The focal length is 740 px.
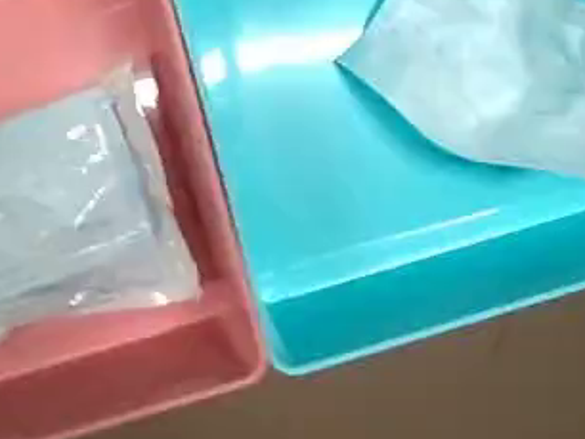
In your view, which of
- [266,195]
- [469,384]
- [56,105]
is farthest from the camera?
[469,384]

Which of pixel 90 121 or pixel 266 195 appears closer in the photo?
pixel 90 121

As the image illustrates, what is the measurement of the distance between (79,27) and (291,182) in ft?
0.50

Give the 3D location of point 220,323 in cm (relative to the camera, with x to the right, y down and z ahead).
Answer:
(-4.4, 6.4, 44.5)

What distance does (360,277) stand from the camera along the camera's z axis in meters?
0.48

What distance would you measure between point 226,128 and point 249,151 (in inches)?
0.77

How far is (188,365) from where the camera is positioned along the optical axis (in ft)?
1.31

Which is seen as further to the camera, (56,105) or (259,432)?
(259,432)

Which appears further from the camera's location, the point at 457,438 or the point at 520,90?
the point at 457,438

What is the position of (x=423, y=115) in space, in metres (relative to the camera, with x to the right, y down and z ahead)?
(0.074, -0.059, 0.444)

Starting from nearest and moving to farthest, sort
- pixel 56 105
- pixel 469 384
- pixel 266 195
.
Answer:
pixel 56 105, pixel 266 195, pixel 469 384

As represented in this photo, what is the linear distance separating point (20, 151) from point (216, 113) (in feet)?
0.39

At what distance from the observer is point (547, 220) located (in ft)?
1.65

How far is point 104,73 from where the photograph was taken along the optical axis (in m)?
0.43

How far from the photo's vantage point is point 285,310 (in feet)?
1.50

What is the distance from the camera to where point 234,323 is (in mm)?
420

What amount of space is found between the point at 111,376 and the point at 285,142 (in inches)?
6.91

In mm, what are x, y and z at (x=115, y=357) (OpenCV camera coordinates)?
(-107, 83, 433)

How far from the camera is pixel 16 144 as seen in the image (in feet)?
1.29

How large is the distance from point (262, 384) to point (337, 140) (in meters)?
0.16

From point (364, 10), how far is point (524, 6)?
93mm

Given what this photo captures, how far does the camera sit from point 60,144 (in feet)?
1.30

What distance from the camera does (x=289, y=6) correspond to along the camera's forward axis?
449 millimetres
